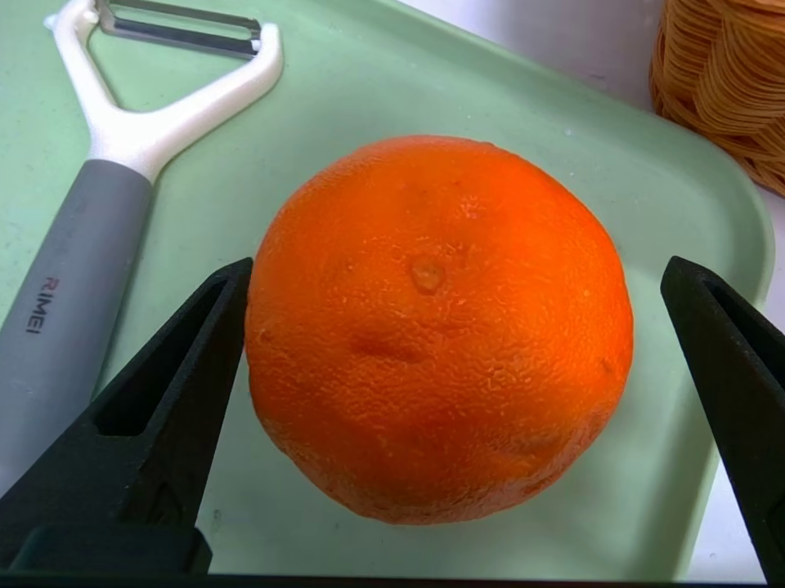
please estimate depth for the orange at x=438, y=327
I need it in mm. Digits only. 74
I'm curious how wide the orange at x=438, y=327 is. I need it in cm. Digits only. 6.3
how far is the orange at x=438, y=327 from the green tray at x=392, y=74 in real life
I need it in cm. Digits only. 11.8
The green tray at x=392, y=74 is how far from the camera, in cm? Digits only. 16.6
